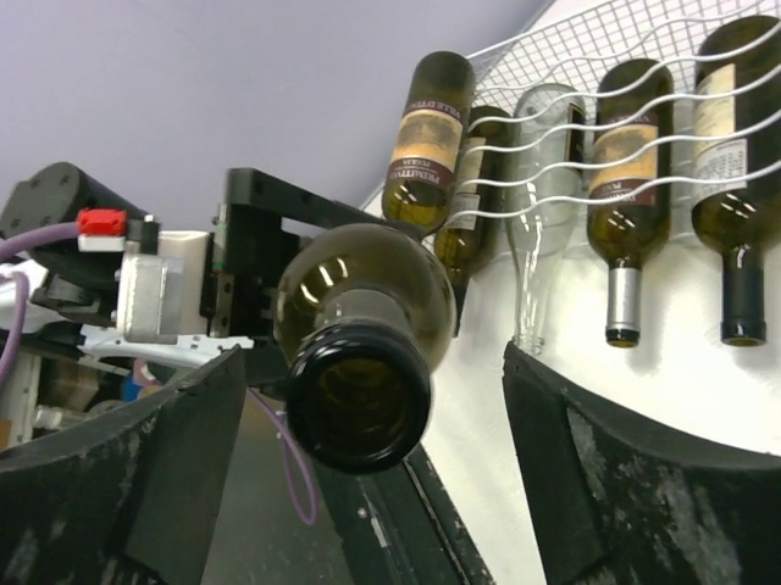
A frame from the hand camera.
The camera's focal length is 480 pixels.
Which of the labelled bottle at (459, 243) or the label at (424, 155) sits with a smaller gap to the image's lower border?
A: the label B: the labelled bottle
=> B
If a marble started at the wine bottle at (627, 232) and rolled straight toward the right edge of the photo, would it cross the photo's centre line?
A: yes B: no
=> B
If this image loads line by line from the top down, which of the label at (424, 155) or the labelled bottle at (459, 243) appears on screen first?
A: the label B: the labelled bottle
=> A
